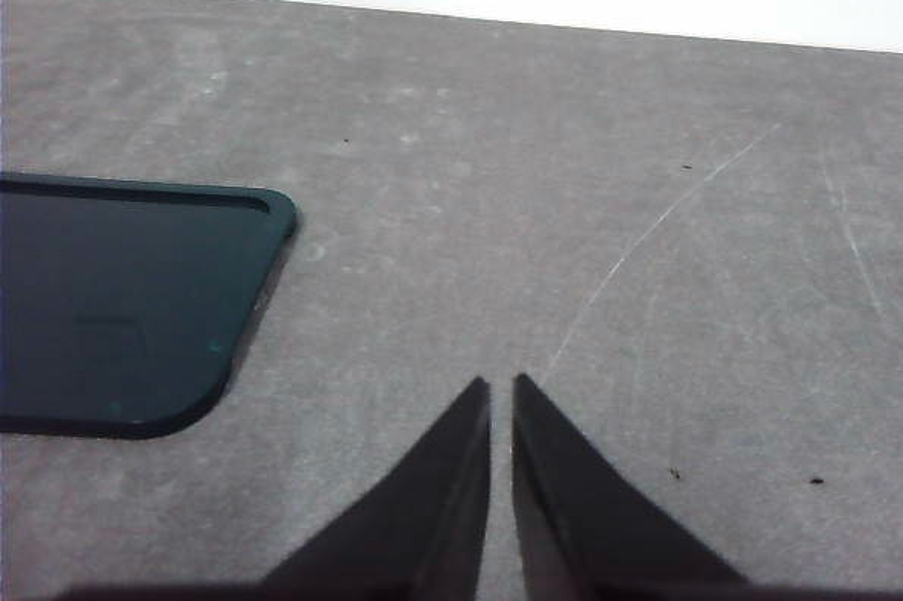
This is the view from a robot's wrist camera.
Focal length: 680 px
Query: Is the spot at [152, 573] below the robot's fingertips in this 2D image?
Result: Yes.
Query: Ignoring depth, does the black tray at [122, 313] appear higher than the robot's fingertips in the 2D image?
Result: Yes.
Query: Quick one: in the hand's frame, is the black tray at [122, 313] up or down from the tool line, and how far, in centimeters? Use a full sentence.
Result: The TCP, moving up or down in the tool frame to center on the black tray at [122, 313], needs to go 6.5 cm down.
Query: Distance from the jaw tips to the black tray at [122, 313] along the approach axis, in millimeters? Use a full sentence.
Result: For the fingertips to be even with the black tray at [122, 313], the arm must advance 157 mm.
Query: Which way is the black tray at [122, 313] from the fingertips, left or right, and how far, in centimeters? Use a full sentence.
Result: Compared with the fingertips, the black tray at [122, 313] sits off to the side by 16.0 cm to the left.
